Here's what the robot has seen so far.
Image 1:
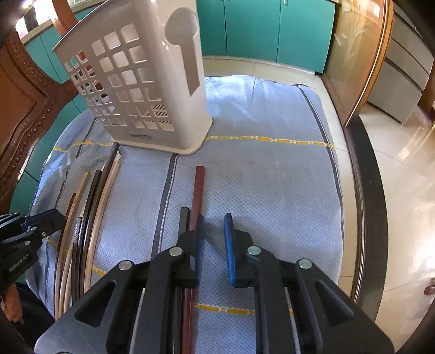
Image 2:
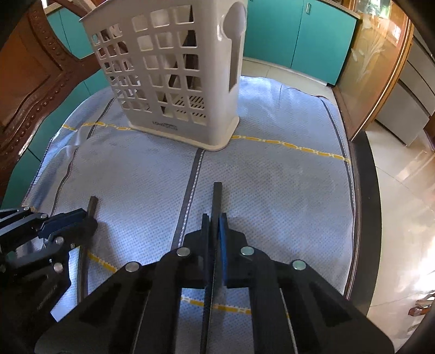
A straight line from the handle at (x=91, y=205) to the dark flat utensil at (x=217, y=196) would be 10.8cm long.
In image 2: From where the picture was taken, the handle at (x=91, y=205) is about 11.3cm away.
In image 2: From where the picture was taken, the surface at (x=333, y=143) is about 13.9cm away.
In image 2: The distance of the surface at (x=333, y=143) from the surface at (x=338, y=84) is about 123.6cm.
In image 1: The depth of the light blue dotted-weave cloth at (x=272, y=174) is 12.3cm.
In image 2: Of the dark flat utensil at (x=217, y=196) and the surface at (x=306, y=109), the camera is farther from the surface at (x=306, y=109).
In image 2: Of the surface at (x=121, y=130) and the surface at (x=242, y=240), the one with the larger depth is the surface at (x=121, y=130).
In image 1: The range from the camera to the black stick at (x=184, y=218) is 11.2cm.
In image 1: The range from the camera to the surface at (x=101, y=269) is 9.7cm.
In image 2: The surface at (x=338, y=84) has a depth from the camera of 84.1cm.
